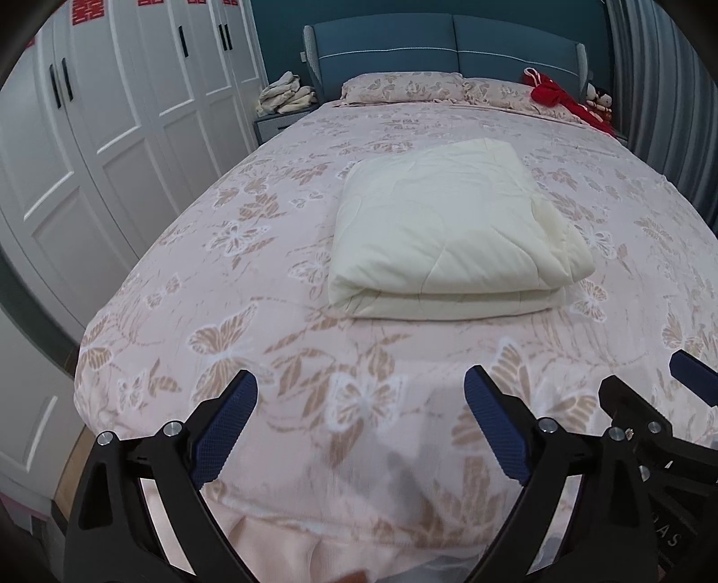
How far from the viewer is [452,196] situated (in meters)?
0.24

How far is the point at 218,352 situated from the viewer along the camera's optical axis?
0.27 meters

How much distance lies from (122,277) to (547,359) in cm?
129.9

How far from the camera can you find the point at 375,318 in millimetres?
286

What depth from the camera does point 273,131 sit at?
5.278 feet

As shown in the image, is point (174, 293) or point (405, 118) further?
point (405, 118)

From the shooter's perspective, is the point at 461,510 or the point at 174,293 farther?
the point at 174,293

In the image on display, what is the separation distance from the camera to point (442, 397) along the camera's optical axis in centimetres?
21.6

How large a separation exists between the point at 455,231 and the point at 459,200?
4.1cm

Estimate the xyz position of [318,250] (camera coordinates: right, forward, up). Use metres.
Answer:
(-0.056, 0.381, 0.058)

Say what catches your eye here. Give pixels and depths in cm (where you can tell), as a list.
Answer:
- folded cream quilt [449, 232]: 22.2 cm
- bed [278, 250]: 39.0 cm
- blue headboard [449, 49]

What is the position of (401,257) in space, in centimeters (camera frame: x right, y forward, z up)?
(3.6, 22.8, 2.9)

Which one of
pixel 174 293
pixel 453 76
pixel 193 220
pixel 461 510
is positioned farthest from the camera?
pixel 453 76

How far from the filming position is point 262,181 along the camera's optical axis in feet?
1.94

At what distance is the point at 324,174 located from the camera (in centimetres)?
56.9

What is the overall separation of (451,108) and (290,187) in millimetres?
974

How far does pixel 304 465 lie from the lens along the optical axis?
0.615 feet

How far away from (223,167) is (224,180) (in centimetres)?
97.8
